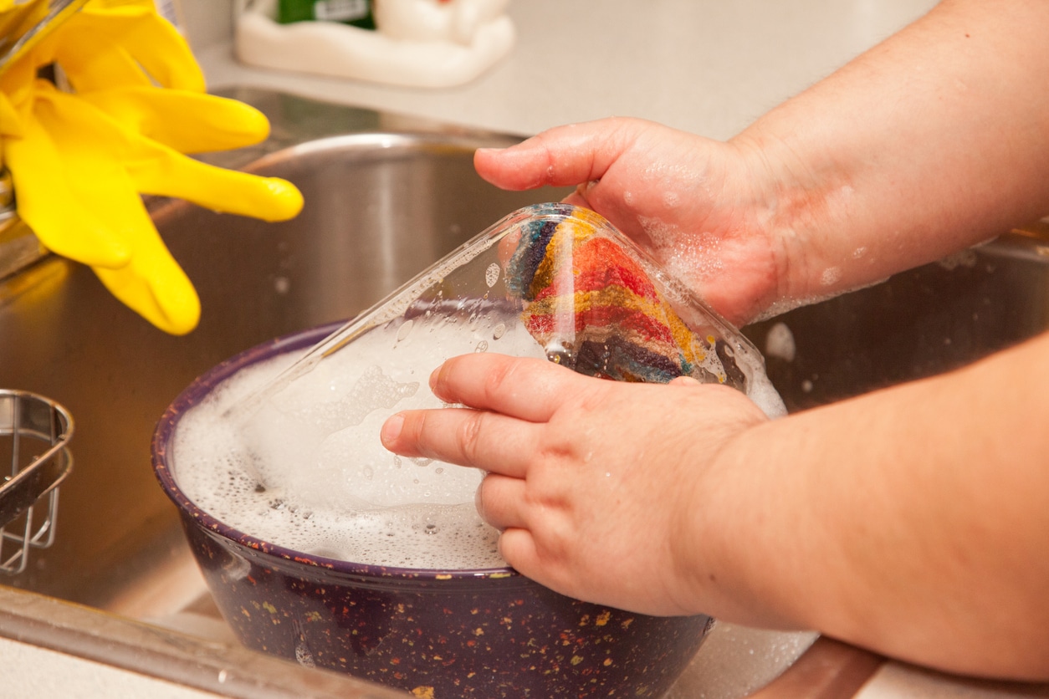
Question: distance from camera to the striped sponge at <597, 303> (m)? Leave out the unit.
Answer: 0.730

